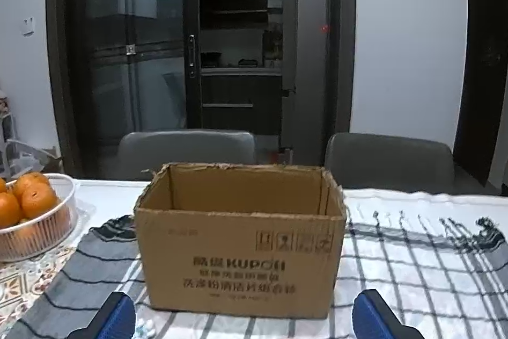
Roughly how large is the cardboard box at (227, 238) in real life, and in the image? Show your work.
True span ≈ 22.4 cm
Opposite edges: (137, 235), (342, 244)
Apparent span = √((342 - 137)² + (244 - 235)²) = 205 px
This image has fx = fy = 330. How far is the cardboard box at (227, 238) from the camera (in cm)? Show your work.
Depth = focal length × true span / apparent span = 330 × 22.4 / 205 = 36.1 cm
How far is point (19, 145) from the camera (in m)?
1.558
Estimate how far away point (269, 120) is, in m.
3.405
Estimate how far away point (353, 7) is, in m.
1.220
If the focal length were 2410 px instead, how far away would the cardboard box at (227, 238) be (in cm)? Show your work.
Depth = focal length × true span / apparent span = 2410 × 22.4 / 205 = 263.3 cm
